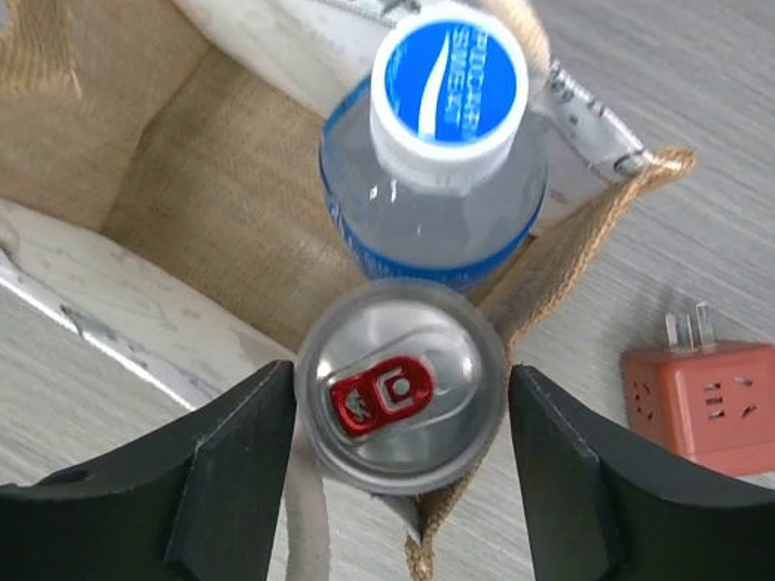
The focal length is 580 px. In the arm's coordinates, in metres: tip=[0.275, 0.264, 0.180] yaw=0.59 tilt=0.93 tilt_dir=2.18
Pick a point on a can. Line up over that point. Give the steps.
Can: at (398, 388)
Where the gripper would land: (401, 380)
Gap right in the picture ~ -0.001 m
Gap up in the picture ~ -0.001 m
Picture right, in the arm's axes = (cos(yaw), sin(yaw)) = (cos(0.59), sin(0.59)) = (0.831, 0.556)
Picture up, in the arm's axes = (-sin(yaw), cos(yaw)) = (-0.556, 0.831)
Move = gap right * picture right + gap up * picture up = -0.001 * (0.831, 0.556) + (-0.001) * (-0.556, 0.831) = (0.000, -0.001) m
Goal = tip + move = (0.275, 0.264) + (0.000, -0.001) = (0.275, 0.263) m
Length of the move = sqrt(0.000**2 + (-0.001)**2) = 0.001 m
Lined up already (within 0.02 m)? 0.001 < 0.02, so yes
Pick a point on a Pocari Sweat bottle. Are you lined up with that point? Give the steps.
Pocari Sweat bottle: at (440, 149)
Where the gripper would land: (401, 380)
Gap right in the picture ~ 0.008 m
Gap up in the picture ~ 0.045 m
Picture right, in the arm's axes = (cos(yaw), sin(yaw)) = (cos(0.59), sin(0.59)) = (0.831, 0.556)
Picture up, in the arm's axes = (-sin(yaw), cos(yaw)) = (-0.556, 0.831)
Move = gap right * picture right + gap up * picture up = 0.008 * (0.831, 0.556) + 0.045 * (-0.556, 0.831) = (-0.018, 0.042) m
Goal = tip + move = (0.275, 0.264) + (-0.018, 0.042) = (0.257, 0.306) m
Length of the move = sqrt((-0.018)**2 + 0.042**2) = 0.046 m
Lined up (within 0.02 m)? 0.046 >= 0.02, so no
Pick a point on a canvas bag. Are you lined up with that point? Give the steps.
Canvas bag: at (210, 155)
Where the gripper would land: (401, 380)
Gap right in the picture ~ -0.108 m
Gap up in the picture ~ 0.107 m
Picture right, in the arm's axes = (cos(yaw), sin(yaw)) = (cos(0.59), sin(0.59)) = (0.831, 0.556)
Picture up, in the arm's axes = (-sin(yaw), cos(yaw)) = (-0.556, 0.831)
Move = gap right * picture right + gap up * picture up = -0.108 * (0.831, 0.556) + 0.107 * (-0.556, 0.831) = (-0.149, 0.029) m
Goal = tip + move = (0.275, 0.264) + (-0.149, 0.029) = (0.126, 0.293) m
Length of the move = sqrt((-0.149)**2 + 0.029**2) = 0.152 m
Lined up (within 0.02 m)? 0.152 >= 0.02, so no
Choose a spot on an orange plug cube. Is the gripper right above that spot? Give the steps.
Orange plug cube: at (707, 401)
Where the gripper would land: (401, 380)
Gap right in the picture ~ 0.133 m
Gap up in the picture ~ -0.014 m
Picture right, in the arm's axes = (cos(yaw), sin(yaw)) = (cos(0.59), sin(0.59)) = (0.831, 0.556)
Picture up, in the arm's axes = (-sin(yaw), cos(yaw)) = (-0.556, 0.831)
Move = gap right * picture right + gap up * picture up = 0.133 * (0.831, 0.556) + (-0.014) * (-0.556, 0.831) = (0.118, 0.062) m
Goal = tip + move = (0.275, 0.264) + (0.118, 0.062) = (0.393, 0.326) m
Length of the move = sqrt(0.118**2 + 0.062**2) = 0.133 m
Lined up (within 0.02 m)? 0.133 >= 0.02, so no
